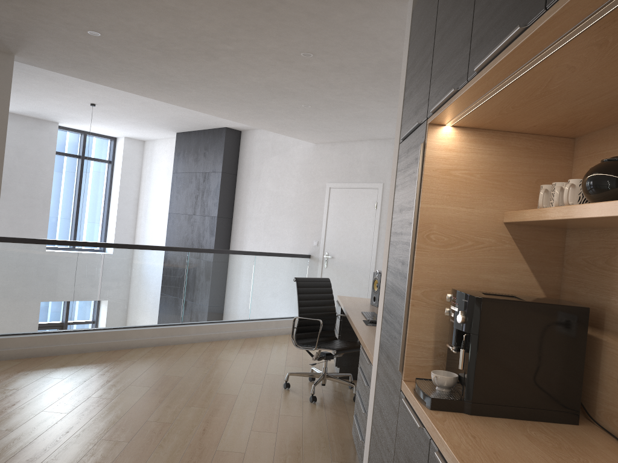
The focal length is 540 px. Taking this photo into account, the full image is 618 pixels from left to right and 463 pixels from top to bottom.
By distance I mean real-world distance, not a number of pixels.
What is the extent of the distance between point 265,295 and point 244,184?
2.39 m

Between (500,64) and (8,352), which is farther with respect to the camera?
(8,352)

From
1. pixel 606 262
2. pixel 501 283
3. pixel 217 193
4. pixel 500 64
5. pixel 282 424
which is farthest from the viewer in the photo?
pixel 217 193

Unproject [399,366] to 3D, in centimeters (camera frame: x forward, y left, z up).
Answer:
(215, -36, -54)

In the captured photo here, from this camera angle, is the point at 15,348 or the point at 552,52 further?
the point at 15,348

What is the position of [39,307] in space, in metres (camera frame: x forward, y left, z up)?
(5.07, 2.55, -0.72)

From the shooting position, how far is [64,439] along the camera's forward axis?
10.7ft

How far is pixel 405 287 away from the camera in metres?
2.24

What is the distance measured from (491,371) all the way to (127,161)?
10354mm

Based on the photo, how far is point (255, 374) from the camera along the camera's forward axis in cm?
515

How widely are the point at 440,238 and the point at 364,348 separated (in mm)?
1411

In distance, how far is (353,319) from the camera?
4.28 m

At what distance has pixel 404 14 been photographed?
10.0 feet

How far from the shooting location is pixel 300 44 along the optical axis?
373 cm

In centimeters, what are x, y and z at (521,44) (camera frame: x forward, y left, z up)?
(124, -49, 43)

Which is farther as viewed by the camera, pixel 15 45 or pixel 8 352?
pixel 8 352

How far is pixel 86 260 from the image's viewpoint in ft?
17.6

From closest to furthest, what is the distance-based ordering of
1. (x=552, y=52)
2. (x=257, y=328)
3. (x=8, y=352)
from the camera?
(x=552, y=52) < (x=8, y=352) < (x=257, y=328)

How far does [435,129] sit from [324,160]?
550 cm

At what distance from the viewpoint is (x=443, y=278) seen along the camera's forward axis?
212 centimetres

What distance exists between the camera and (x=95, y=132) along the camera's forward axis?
10.7 m

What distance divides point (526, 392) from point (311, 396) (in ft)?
9.53

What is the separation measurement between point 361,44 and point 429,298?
7.02 feet
